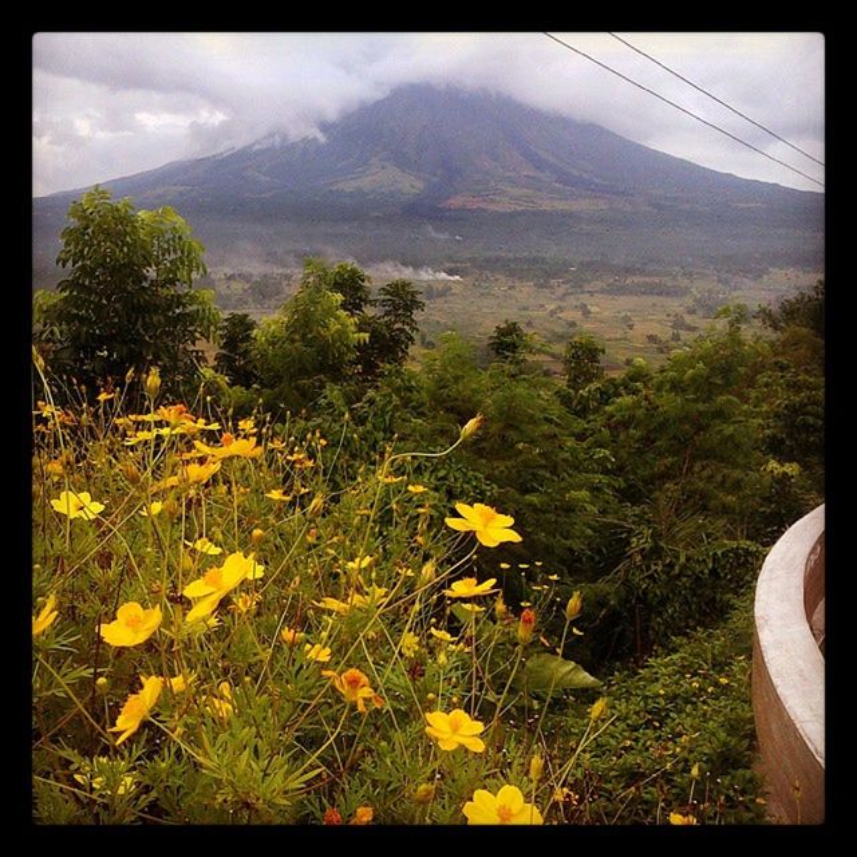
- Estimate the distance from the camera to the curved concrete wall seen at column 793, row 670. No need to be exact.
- It's roughly 13ft from the lens.
